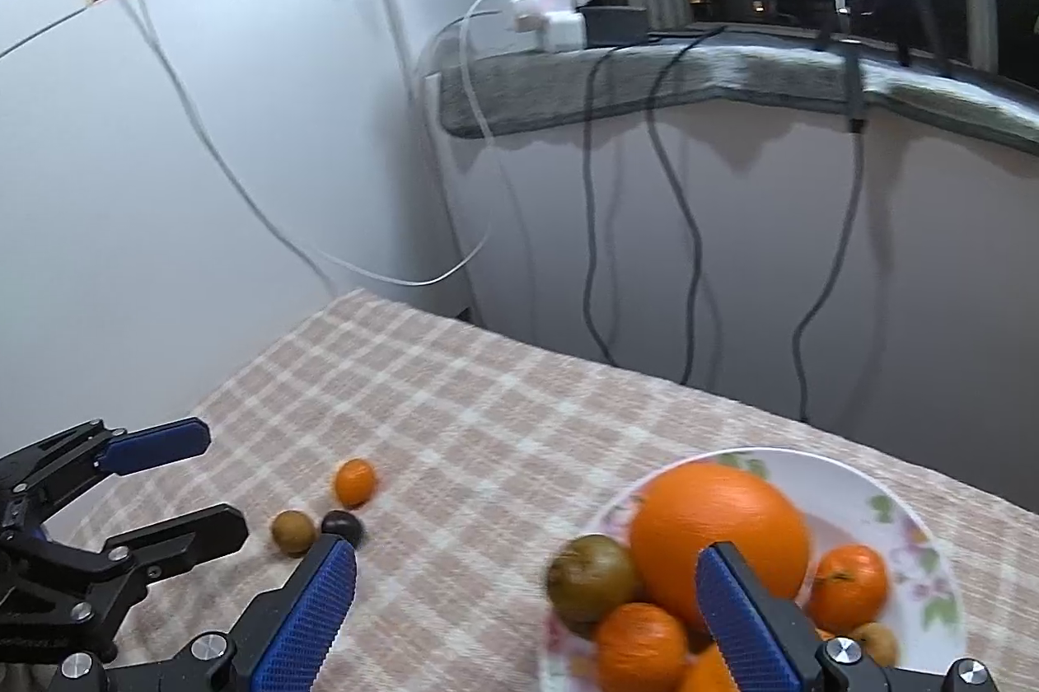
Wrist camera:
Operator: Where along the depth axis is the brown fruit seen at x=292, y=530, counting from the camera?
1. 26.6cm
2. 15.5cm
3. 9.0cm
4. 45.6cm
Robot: 1.
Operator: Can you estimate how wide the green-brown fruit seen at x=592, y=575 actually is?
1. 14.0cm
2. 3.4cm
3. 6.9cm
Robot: 2.
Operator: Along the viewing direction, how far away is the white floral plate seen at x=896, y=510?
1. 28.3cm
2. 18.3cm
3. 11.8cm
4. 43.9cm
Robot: 2.
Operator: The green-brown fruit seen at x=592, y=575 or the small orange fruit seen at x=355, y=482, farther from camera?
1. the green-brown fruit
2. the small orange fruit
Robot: 2.
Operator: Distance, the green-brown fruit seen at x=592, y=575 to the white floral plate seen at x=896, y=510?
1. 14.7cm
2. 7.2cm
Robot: 1.
